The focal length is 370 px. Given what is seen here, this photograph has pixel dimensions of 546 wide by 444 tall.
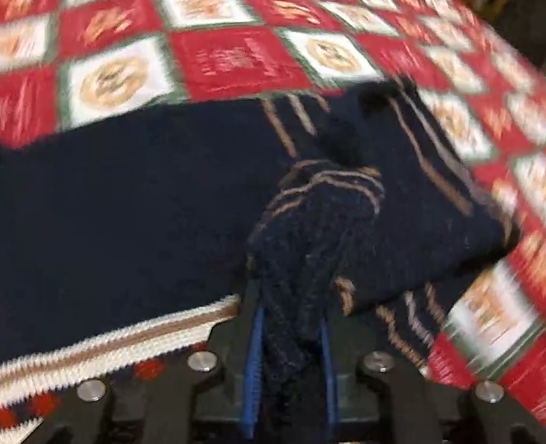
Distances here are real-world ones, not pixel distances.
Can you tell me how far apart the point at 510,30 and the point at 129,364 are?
2085 mm

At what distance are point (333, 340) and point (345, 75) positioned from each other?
0.261 metres

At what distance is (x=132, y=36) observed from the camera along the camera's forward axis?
10.20 inches

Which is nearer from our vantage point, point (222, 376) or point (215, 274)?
point (222, 376)

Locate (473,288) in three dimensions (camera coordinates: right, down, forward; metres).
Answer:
(0.132, 0.046, 0.212)

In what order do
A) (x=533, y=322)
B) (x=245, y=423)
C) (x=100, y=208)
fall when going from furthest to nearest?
(x=533, y=322), (x=100, y=208), (x=245, y=423)

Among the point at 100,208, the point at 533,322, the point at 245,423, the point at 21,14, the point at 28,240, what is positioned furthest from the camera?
the point at 21,14

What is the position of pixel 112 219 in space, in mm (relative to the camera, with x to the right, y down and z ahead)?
(-78, 0, 166)

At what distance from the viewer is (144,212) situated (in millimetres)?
173

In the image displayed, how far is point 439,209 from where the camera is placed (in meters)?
0.207

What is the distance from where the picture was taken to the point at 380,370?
0.075 meters

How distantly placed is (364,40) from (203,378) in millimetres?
372

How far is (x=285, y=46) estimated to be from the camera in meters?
0.294

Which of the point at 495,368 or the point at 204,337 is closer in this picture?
the point at 204,337

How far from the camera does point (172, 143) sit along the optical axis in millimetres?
197

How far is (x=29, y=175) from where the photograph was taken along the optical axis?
16.0cm

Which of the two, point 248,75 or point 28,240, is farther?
point 248,75

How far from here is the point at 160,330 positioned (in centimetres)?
14.9

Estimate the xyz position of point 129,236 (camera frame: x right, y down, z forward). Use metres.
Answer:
(-0.068, 0.008, 0.165)

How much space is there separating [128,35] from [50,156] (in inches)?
5.82

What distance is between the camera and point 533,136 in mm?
364

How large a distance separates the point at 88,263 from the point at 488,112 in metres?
0.414

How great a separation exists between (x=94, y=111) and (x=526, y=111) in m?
0.506
